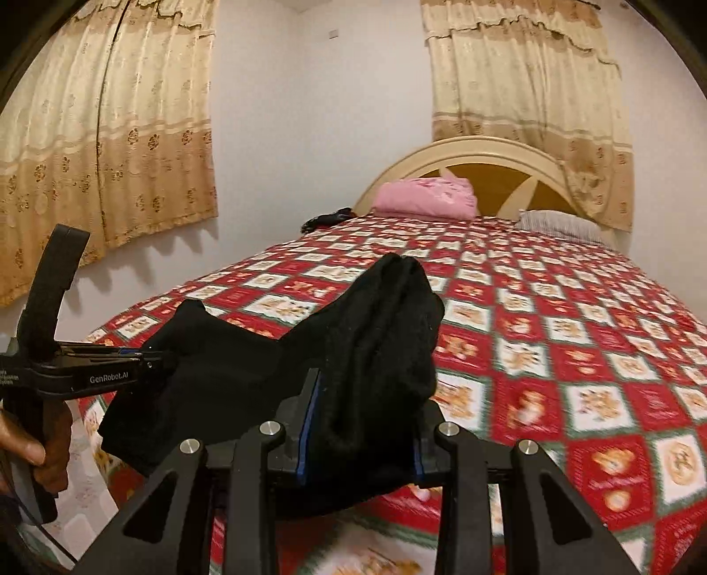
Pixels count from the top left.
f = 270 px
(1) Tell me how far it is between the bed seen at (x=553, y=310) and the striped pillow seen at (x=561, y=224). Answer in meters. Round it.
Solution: 1.1
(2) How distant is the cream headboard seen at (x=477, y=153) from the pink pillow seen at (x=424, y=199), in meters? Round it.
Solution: 0.6
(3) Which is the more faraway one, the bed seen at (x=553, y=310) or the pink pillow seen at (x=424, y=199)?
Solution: pink pillow
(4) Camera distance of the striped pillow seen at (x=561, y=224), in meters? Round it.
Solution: 1.1
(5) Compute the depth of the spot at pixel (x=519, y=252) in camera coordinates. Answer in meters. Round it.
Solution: 0.8
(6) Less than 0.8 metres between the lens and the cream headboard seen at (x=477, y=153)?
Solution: nope
